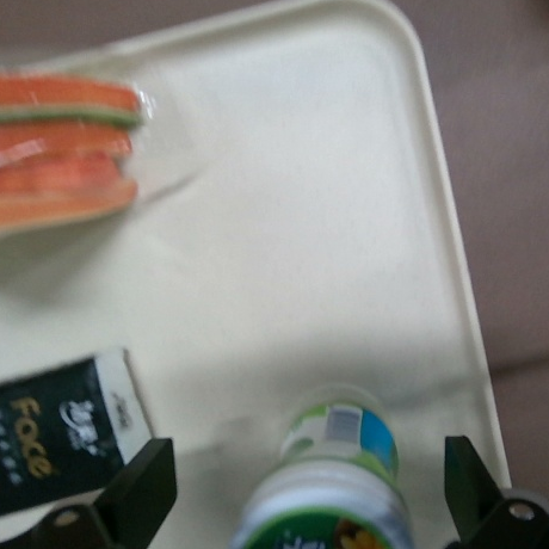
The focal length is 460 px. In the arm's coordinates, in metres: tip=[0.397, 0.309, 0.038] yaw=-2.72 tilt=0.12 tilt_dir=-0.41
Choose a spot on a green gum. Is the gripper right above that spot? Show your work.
Green gum: at (331, 492)
Where the gripper would land: (314, 441)
Gap right in the image ≈ 0.010 m
Gap up in the image ≈ 0.000 m
Image right, in the arm's axes = (cos(yaw), sin(yaw)) = (cos(-2.72), sin(-2.72)) = (-0.912, -0.409)
Image up, in the arm's axes = (-sin(yaw), cos(yaw)) = (0.409, -0.912)
Move = gap right · image right + gap up · image up = 0.010 · (-0.912, -0.409) + 0.000 · (0.409, -0.912) = (-0.009, -0.004) m
New position = tip + move = (0.397, 0.309) + (-0.009, -0.004) = (0.388, 0.305) m
Distance to move = √((-0.009)² + (-0.004)²) = 0.010 m
Lined up (within 0.02 m)? 0.010 < 0.02, so yes
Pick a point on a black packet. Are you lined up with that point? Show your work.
Black packet: at (44, 433)
Where the gripper would land: (314, 441)
Gap right in the image ≈ -0.111 m
Gap up in the image ≈ -0.005 m
Image right, in the arm's axes = (cos(yaw), sin(yaw)) = (cos(-2.72), sin(-2.72)) = (-0.912, -0.409)
Image up, in the arm's axes = (-sin(yaw), cos(yaw)) = (0.409, -0.912)
Move = gap right · image right + gap up · image up = -0.111 · (-0.912, -0.409) + (-0.005) · (0.409, -0.912) = (0.099, 0.050) m
New position = tip + move = (0.397, 0.309) + (0.099, 0.050) = (0.496, 0.359) m
Distance to move = √(0.099² + 0.050²) = 0.111 m
Lined up (within 0.02 m)? 0.111 ≥ 0.02, so no
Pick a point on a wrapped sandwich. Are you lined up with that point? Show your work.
Wrapped sandwich: at (44, 152)
Where the gripper would land: (314, 441)
Gap right in the image ≈ -0.094 m
Gap up in the image ≈ 0.101 m
Image right, in the arm's axes = (cos(yaw), sin(yaw)) = (cos(-2.72), sin(-2.72)) = (-0.912, -0.409)
Image up, in the arm's axes = (-sin(yaw), cos(yaw)) = (0.409, -0.912)
Move = gap right · image right + gap up · image up = -0.094 · (-0.912, -0.409) + 0.101 · (0.409, -0.912) = (0.127, -0.054) m
New position = tip + move = (0.397, 0.309) + (0.127, -0.054) = (0.524, 0.255) m
Distance to move = √(0.127² + (-0.054)²) = 0.138 m
Lined up (within 0.02 m)? 0.138 ≥ 0.02, so no
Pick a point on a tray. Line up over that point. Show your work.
Tray: at (314, 210)
Where the gripper would land: (314, 441)
Gap right in the image ≈ -0.005 m
Gap up in the image ≈ 0.083 m
Image right, in the arm's axes = (cos(yaw), sin(yaw)) = (cos(-2.72), sin(-2.72)) = (-0.912, -0.409)
Image up, in the arm's axes = (-sin(yaw), cos(yaw)) = (0.409, -0.912)
Move = gap right · image right + gap up · image up = -0.005 · (-0.912, -0.409) + 0.083 · (0.409, -0.912) = (0.039, -0.074) m
New position = tip + move = (0.397, 0.309) + (0.039, -0.074) = (0.436, 0.235) m
Distance to move = √(0.039² + (-0.074)²) = 0.084 m
Already lined up (within 0.02 m)? 0.084 ≥ 0.02, so no
